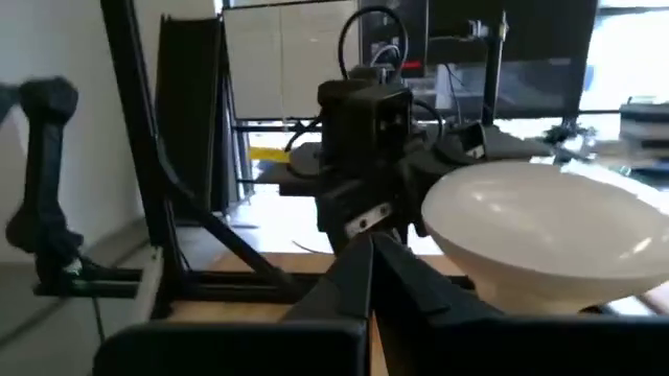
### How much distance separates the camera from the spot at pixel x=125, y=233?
2.84 m

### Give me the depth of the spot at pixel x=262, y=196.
3.39 m

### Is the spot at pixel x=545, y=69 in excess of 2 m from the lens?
Yes

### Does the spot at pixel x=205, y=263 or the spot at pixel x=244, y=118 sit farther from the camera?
The spot at pixel x=244, y=118

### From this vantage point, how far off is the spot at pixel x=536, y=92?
2.98 m

